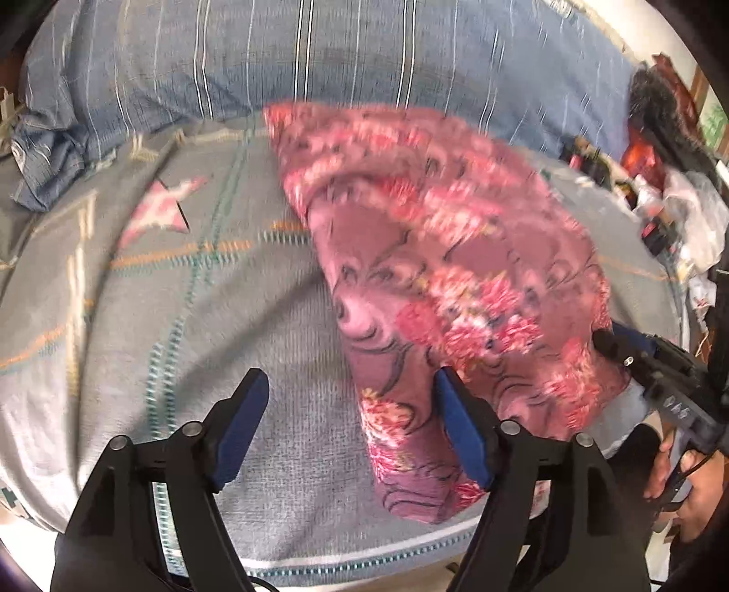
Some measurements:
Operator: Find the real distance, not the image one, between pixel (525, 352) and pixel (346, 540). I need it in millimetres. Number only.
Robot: 123
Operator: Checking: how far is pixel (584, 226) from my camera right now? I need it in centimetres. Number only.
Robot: 23.1
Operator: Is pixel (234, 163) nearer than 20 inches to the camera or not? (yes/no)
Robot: Yes
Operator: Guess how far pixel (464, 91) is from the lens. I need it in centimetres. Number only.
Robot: 32.6
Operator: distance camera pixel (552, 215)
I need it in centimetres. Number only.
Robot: 15.1
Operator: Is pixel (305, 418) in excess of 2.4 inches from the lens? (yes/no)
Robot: Yes
